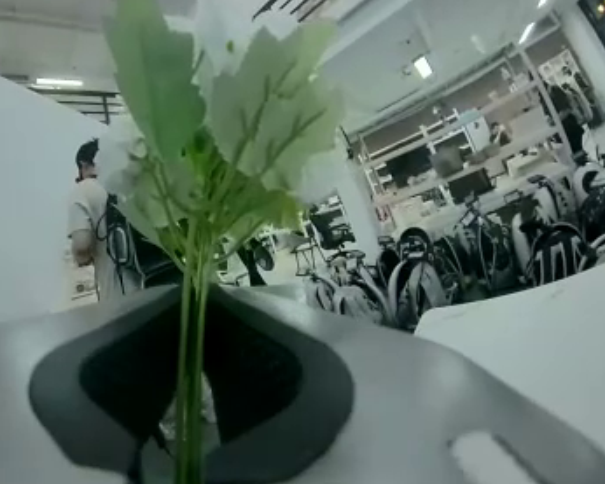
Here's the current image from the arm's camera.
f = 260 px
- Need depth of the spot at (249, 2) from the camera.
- Around 13.8 ft.
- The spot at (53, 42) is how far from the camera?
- Estimated at 9.0 ft.
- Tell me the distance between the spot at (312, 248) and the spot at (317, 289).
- Just about 10.3 ft.
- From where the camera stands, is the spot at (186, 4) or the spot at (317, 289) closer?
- That's the spot at (317, 289).
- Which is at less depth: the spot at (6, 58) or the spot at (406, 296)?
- The spot at (406, 296) is in front.
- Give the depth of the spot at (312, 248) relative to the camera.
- Somewhere near 17.7 ft.
